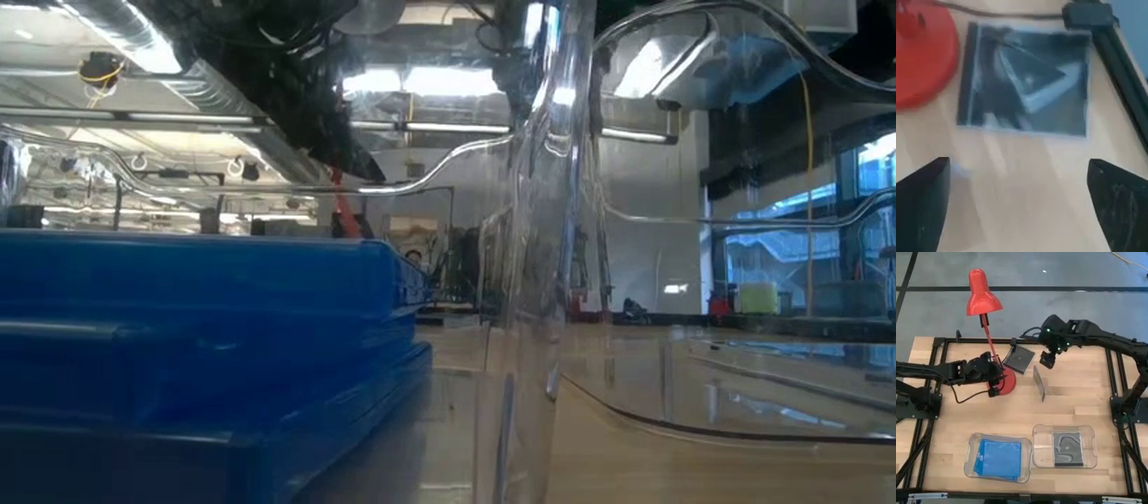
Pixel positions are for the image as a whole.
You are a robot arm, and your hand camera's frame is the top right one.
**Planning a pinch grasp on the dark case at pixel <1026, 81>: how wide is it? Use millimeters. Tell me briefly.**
Just about 141 mm.

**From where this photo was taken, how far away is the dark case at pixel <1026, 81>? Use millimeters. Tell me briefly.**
It's 327 mm away.

